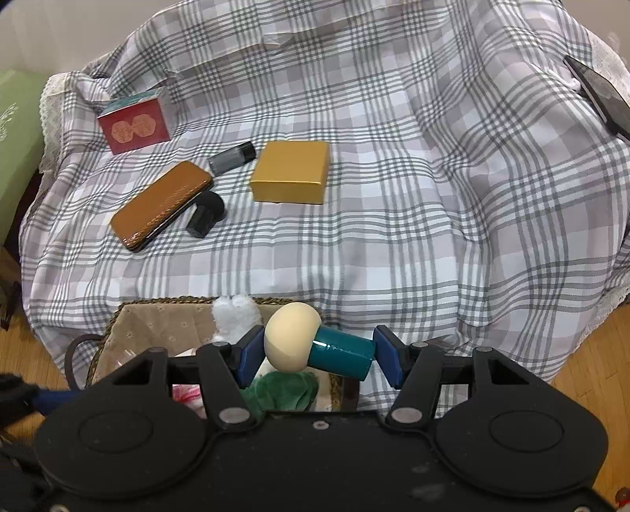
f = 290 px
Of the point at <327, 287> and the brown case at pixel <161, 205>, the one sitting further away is the brown case at pixel <161, 205>.
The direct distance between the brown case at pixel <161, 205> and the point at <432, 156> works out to 375 mm.
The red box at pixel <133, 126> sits 418 mm from the camera.
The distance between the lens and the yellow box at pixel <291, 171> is 334 mm.
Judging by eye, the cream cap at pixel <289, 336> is 123 mm from the camera.
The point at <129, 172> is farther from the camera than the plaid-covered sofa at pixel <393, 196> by 79 mm.
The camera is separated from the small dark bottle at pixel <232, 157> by 384 mm.
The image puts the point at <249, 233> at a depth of 316 mm.
